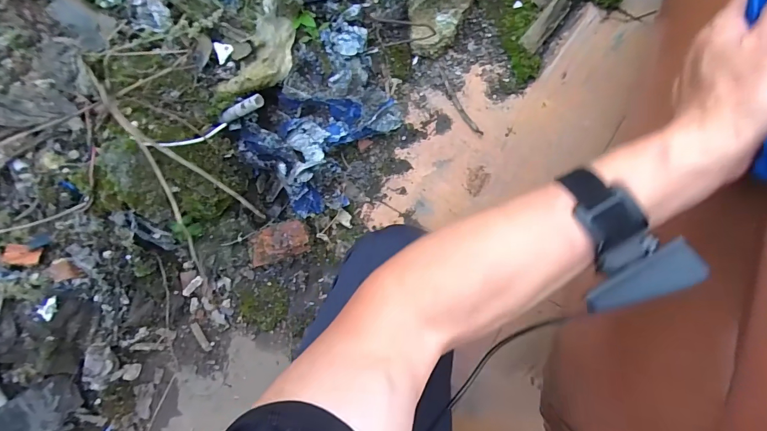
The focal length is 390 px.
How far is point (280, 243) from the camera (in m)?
0.64
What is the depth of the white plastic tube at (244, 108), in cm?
57.1
